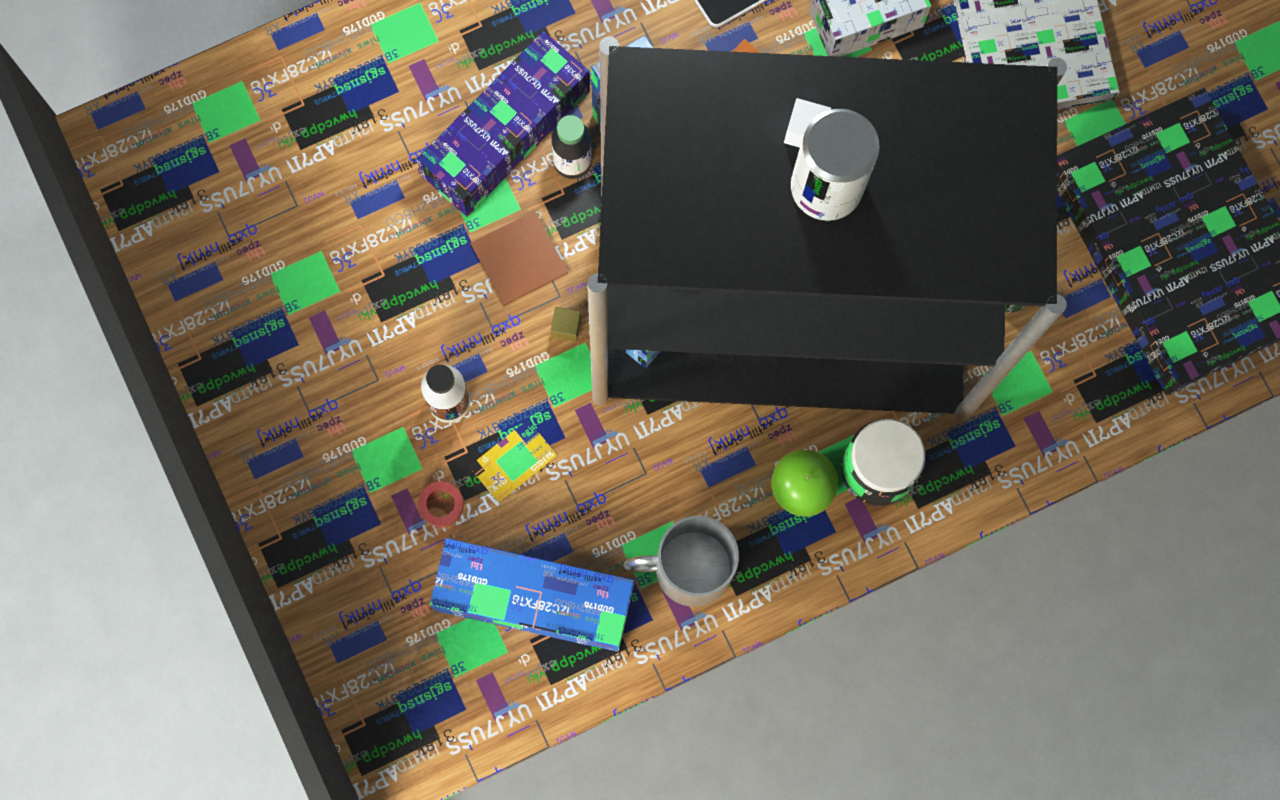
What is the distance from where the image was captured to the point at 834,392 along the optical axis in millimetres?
2347

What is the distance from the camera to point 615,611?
2.23m

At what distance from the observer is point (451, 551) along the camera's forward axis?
88.29 inches

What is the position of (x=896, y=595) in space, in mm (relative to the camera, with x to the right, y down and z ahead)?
(368, 280, 2941)

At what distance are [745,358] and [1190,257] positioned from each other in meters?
0.52

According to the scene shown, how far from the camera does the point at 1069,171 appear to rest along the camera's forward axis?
92.83 inches

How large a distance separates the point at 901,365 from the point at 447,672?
62.3 cm

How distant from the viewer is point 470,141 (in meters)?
2.34

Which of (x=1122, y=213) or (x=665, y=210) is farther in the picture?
(x=1122, y=213)

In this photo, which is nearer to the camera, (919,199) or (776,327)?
(919,199)

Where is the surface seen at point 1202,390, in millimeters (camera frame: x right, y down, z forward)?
(648, -11, 2364)

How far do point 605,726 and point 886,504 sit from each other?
0.75m

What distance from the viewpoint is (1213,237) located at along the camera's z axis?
2.34 metres

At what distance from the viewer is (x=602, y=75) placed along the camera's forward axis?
1.95 meters

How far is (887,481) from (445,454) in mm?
502

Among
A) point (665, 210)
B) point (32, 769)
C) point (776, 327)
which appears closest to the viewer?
point (665, 210)

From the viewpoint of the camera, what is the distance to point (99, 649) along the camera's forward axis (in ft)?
9.54

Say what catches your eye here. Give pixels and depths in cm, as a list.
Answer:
- bottle (571, 147): 231.2 cm
- can (834, 164): 174.8 cm
